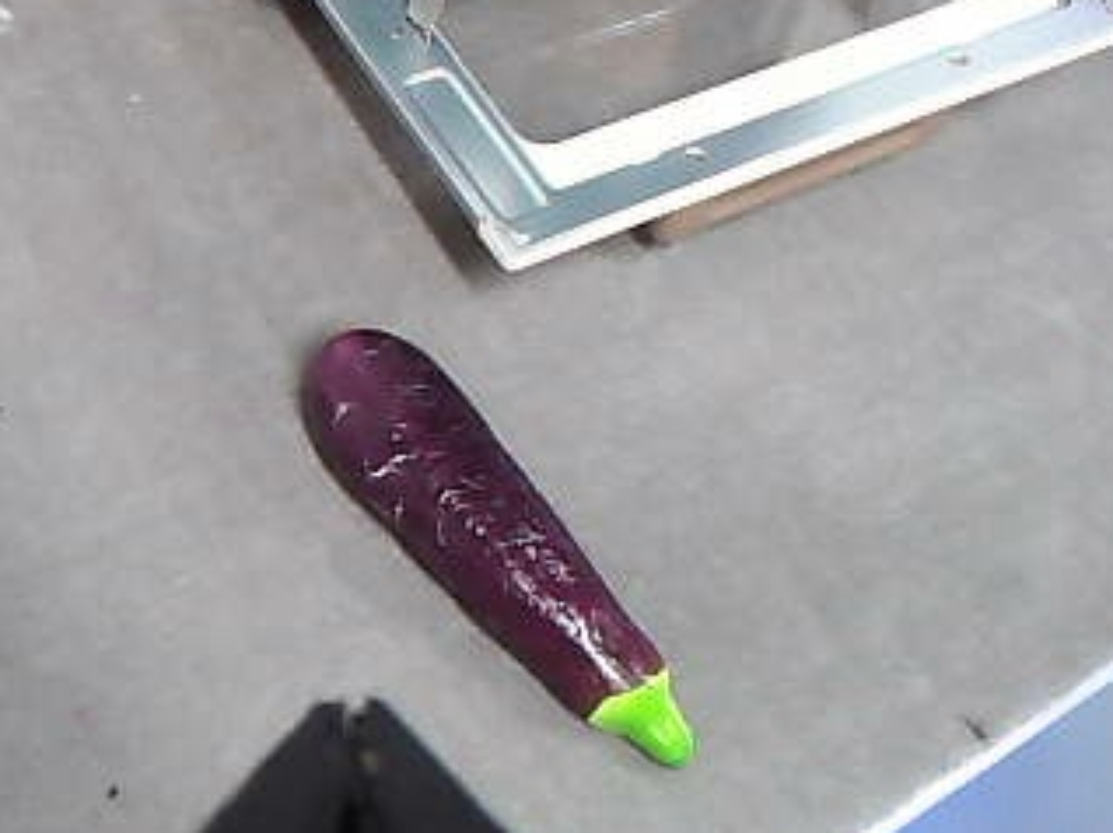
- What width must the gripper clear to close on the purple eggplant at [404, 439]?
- 4.0 cm
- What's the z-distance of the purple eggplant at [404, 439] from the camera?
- 48.6 cm
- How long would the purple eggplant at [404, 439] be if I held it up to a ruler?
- 16.5 cm
